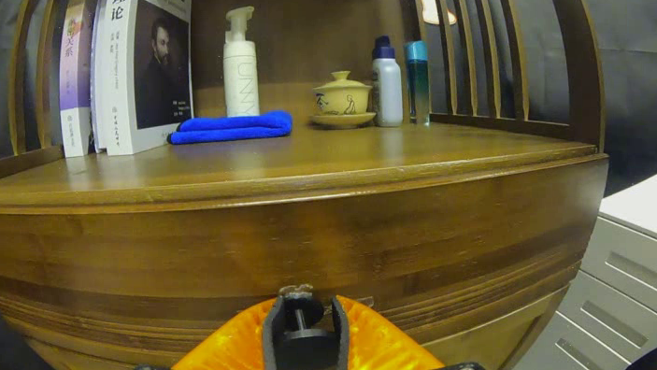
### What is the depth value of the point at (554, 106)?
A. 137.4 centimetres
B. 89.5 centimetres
B. 89.5 centimetres

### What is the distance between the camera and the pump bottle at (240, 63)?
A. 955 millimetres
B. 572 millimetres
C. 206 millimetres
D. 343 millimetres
D. 343 millimetres

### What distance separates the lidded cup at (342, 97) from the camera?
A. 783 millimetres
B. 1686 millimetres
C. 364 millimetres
C. 364 millimetres

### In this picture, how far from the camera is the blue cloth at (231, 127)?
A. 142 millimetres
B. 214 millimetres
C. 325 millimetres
C. 325 millimetres

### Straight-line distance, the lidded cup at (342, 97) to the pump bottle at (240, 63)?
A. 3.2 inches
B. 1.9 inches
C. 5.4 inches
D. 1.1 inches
C. 5.4 inches

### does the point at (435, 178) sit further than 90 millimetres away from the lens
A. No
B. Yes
B. Yes

